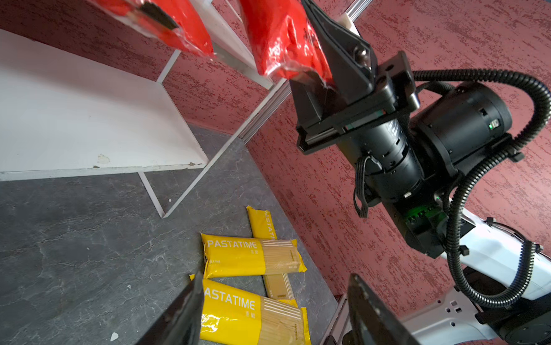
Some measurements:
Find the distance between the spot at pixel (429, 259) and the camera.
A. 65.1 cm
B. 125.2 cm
A
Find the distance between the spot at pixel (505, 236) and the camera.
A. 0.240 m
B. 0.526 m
A
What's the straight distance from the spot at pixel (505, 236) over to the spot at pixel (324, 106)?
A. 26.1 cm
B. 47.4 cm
A
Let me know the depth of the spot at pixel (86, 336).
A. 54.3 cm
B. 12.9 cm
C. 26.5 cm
C
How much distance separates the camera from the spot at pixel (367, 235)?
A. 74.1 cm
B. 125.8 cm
A
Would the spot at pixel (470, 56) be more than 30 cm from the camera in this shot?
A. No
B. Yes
B
